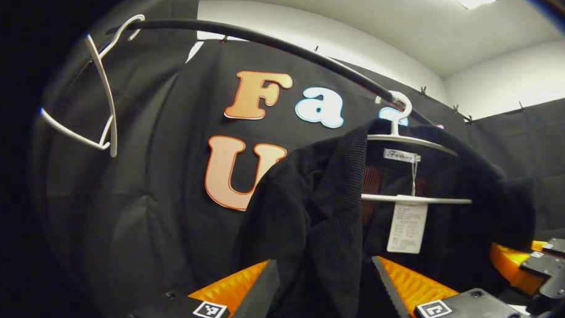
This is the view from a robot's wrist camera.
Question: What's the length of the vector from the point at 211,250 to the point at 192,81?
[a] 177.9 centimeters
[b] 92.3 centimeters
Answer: b

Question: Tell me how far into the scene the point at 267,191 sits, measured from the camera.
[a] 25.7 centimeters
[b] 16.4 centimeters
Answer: a

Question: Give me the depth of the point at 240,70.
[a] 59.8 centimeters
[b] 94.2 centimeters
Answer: b

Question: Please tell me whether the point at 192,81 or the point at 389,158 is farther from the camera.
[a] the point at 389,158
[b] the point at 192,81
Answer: b

